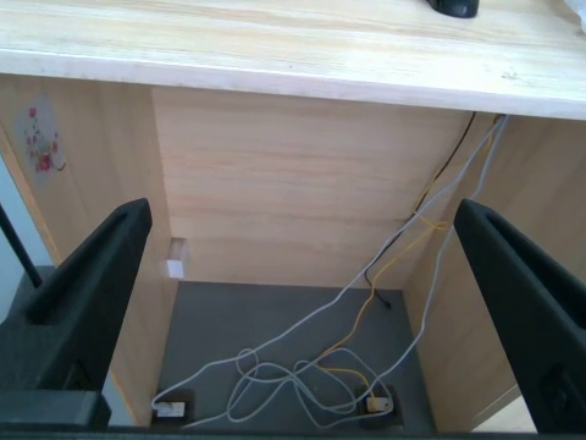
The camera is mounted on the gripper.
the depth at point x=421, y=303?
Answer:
The depth is 49.4 in.
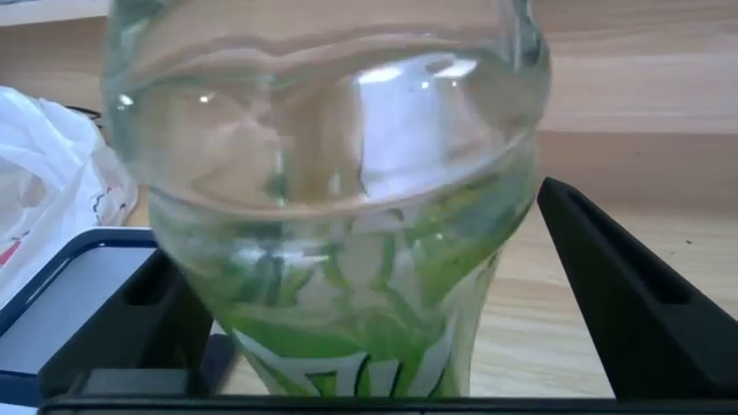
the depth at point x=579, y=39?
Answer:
The depth is 12.8 in.
